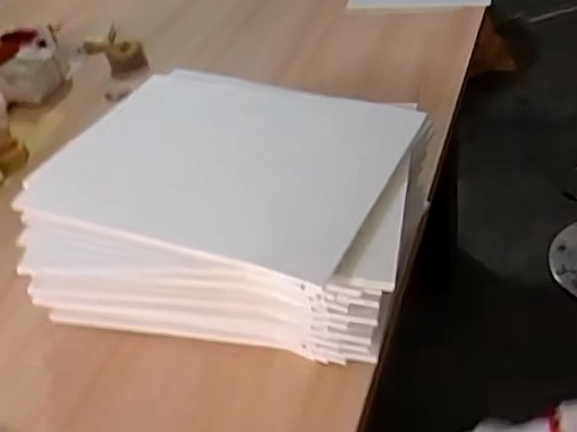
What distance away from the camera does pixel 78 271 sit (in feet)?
2.463

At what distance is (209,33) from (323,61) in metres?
0.342

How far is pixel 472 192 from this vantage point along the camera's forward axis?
2.192 m

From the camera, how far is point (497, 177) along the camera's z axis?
2214 mm

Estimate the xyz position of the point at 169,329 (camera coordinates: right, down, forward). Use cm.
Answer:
(-14.1, 13.5, 79.7)

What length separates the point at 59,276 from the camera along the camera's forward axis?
768mm

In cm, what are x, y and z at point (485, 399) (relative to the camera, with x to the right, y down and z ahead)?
(54.7, 50.9, 180.8)

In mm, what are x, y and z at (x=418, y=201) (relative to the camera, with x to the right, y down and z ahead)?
(181, -20, 917)

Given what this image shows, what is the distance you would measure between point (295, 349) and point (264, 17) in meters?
1.107

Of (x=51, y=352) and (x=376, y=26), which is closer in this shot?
(x=51, y=352)

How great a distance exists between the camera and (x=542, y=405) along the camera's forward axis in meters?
1.785

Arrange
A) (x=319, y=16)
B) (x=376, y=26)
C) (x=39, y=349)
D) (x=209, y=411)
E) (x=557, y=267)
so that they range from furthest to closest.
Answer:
(x=557, y=267) → (x=319, y=16) → (x=376, y=26) → (x=39, y=349) → (x=209, y=411)

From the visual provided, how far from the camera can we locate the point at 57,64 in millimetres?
1344

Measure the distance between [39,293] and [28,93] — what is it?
65.4 centimetres

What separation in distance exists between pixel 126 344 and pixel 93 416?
104mm

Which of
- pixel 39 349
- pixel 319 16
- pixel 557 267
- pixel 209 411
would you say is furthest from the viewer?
pixel 557 267

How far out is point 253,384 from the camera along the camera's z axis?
754mm

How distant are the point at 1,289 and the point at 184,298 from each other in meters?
0.332

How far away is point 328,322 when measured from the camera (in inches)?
27.52

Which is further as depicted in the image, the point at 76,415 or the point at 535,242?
the point at 535,242

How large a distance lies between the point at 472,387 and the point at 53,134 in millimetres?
1274

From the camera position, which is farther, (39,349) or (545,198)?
(545,198)

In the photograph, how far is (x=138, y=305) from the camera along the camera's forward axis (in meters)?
0.770
